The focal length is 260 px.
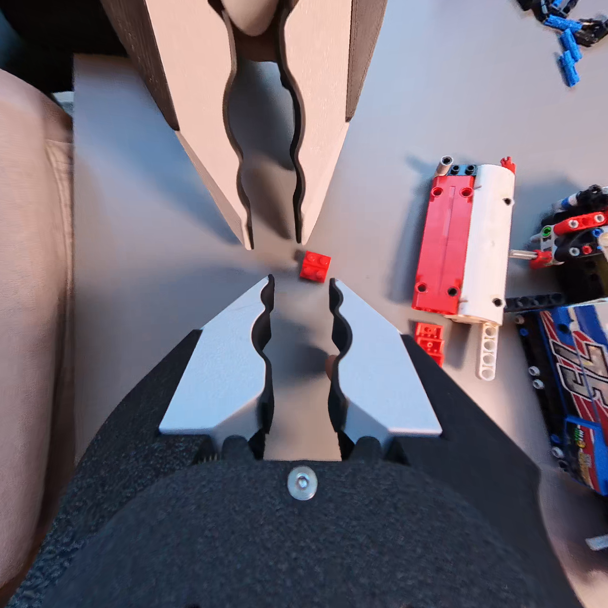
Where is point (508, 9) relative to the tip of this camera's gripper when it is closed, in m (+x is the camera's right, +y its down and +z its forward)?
(0.151, -0.204, 0.036)

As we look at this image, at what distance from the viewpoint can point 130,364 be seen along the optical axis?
0.153 m

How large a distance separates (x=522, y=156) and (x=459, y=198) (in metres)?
0.070

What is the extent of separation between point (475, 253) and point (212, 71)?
6.01 inches

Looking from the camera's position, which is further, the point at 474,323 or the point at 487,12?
the point at 487,12

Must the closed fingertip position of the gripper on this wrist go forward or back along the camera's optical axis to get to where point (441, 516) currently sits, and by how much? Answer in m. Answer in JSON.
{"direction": "back", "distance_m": 0.107}

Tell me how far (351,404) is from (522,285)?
16.6 cm

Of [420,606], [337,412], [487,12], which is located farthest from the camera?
[487,12]

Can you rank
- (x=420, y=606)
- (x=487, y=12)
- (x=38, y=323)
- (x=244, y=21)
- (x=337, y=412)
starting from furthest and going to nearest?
(x=487, y=12)
(x=38, y=323)
(x=244, y=21)
(x=337, y=412)
(x=420, y=606)

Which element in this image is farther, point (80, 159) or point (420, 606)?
point (80, 159)

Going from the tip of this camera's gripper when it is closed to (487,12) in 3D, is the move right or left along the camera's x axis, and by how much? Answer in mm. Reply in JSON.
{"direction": "right", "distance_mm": 135}

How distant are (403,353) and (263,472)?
0.184ft

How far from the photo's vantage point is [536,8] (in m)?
0.186

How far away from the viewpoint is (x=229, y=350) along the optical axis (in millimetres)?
85

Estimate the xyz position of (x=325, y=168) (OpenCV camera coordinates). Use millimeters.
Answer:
(10, -65, 122)

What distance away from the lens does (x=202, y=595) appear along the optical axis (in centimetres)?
3.7

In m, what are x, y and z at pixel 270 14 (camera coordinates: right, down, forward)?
(-0.014, -0.120, 0.106)

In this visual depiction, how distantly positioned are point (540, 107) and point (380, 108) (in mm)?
114

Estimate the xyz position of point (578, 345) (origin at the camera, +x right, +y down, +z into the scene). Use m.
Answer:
(0.147, 0.023, 0.137)

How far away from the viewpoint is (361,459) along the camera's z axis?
0.185 feet

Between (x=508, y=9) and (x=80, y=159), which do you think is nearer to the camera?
(x=80, y=159)

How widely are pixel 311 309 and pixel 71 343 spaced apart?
14.5 centimetres

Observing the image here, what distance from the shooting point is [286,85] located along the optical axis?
112 millimetres

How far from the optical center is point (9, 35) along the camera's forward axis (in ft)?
0.691

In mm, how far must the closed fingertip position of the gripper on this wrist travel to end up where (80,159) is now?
166

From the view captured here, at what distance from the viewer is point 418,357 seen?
83 millimetres

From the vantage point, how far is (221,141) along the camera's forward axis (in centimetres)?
10.9
